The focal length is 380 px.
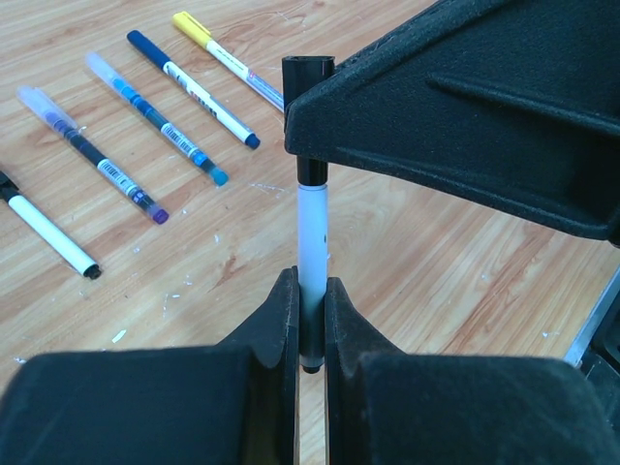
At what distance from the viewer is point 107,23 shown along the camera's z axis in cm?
31.2

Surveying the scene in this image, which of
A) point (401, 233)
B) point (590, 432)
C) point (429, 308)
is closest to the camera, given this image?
point (590, 432)

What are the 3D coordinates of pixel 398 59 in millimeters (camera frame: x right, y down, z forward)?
(18, -39, 83)

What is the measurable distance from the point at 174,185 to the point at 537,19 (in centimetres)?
23.7

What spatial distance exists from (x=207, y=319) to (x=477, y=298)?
19.0 centimetres

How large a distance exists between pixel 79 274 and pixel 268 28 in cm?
26.7

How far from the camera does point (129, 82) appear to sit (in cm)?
29.2

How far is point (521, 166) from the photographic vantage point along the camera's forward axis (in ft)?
0.302

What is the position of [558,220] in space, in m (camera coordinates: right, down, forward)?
(0.057, -0.004, 0.089)

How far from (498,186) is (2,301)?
259 mm

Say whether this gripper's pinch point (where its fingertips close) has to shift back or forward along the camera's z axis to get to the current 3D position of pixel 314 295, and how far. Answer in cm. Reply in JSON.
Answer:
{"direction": "back", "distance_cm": 3.1}

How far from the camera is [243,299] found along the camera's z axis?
0.793 ft

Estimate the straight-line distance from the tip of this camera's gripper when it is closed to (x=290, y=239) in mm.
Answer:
118

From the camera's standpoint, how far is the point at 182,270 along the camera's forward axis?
0.791ft

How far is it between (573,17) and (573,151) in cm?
2.9

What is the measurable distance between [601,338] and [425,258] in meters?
0.145

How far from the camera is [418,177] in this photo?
3.73 inches

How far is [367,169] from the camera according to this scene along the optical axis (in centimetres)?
9.6

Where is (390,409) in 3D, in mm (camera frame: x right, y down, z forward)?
(6, 14, 31)

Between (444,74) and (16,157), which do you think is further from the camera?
(16,157)

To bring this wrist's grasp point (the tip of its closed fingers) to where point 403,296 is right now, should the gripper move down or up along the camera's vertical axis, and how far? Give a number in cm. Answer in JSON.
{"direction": "down", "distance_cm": 2.4}

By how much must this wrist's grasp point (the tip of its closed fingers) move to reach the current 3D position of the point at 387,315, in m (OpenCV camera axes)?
(0.050, 0.035, 0.108)

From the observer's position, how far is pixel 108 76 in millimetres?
278

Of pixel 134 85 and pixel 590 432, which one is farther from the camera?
pixel 134 85

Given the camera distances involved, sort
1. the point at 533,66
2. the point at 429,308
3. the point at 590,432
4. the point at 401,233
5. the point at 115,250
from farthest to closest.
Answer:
1. the point at 401,233
2. the point at 429,308
3. the point at 115,250
4. the point at 533,66
5. the point at 590,432

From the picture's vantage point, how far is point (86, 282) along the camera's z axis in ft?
0.743

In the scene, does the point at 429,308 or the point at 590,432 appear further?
the point at 429,308
